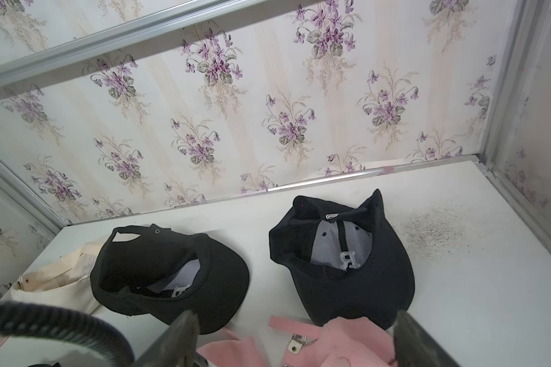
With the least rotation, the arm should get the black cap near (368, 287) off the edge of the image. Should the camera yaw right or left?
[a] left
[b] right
a
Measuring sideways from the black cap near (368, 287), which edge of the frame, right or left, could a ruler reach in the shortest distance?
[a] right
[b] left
a
